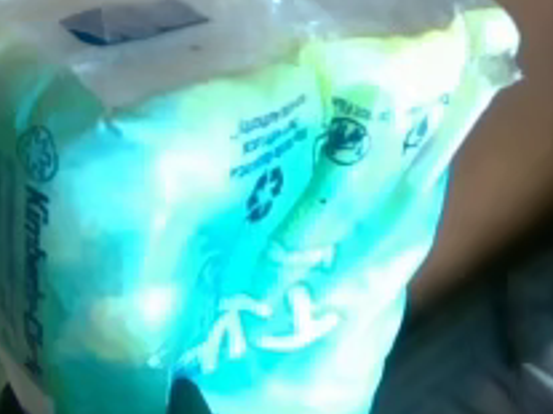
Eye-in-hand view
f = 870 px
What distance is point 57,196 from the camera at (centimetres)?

It's 6.4cm away.

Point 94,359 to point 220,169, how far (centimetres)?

I'd say 1.8cm.

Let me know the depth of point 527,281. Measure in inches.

I'd estimate 17.8in.

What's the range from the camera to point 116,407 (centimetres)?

Roughly 7.1cm.

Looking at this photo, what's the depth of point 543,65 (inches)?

The camera is 16.4in from point 543,65.

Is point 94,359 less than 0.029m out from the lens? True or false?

False

